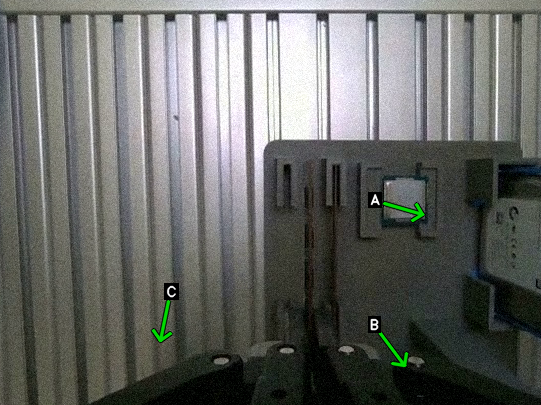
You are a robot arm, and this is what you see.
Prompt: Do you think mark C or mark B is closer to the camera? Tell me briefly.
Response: Of mark C and mark B, nearest the camera position is mark B.

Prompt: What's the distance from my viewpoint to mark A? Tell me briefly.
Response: In camera coordinates, mark A has a depth of 30.4 cm.

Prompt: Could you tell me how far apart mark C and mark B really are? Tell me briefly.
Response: A string stretched from mark C to mark B would measure 26.6 cm.

